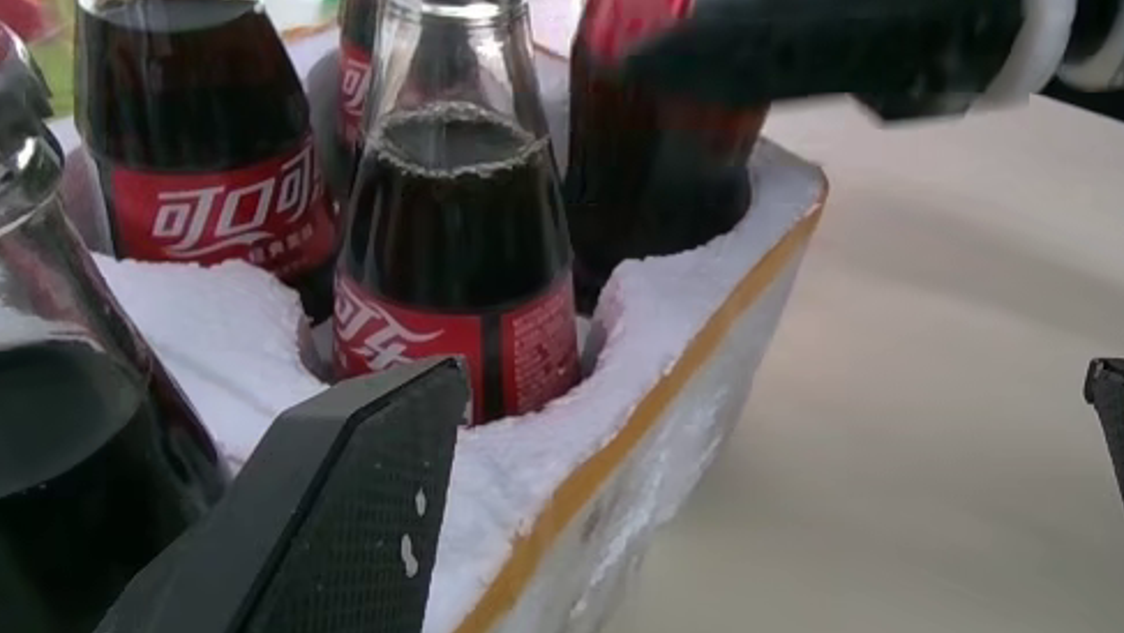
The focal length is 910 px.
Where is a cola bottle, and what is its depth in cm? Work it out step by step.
Pixel: (192, 105)
Edges: (77, 73), (272, 26)
Span in pixels = sqrt((272 - 77)^2 + (73 - 26)^2) = 201 px
Physical span: about 4.2 cm
Distance from the camera = focal length * physical span / span in pixels = 910 * 4.2 / 201 = 19.0 cm
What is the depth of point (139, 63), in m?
0.191
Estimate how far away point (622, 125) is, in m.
0.227
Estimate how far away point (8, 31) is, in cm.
10.2
